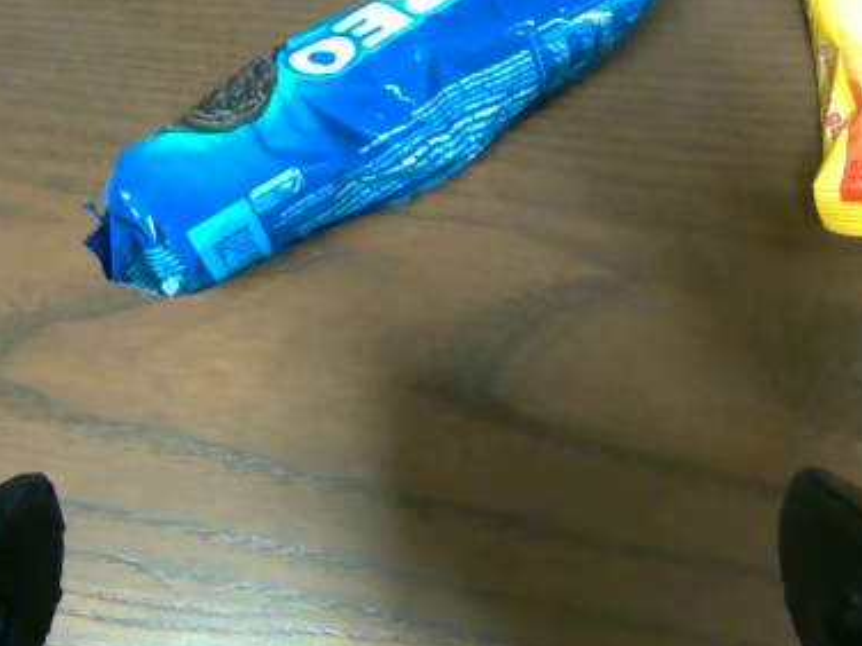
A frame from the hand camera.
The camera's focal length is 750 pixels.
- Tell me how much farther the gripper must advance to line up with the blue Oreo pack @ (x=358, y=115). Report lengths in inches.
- approx. 4.7 inches
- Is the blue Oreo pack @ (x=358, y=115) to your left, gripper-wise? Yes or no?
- yes
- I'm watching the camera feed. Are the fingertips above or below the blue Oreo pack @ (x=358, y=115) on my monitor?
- below
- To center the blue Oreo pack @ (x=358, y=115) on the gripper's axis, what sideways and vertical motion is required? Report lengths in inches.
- left 0.6 inches, up 1.0 inches
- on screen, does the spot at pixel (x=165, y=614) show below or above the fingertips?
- below
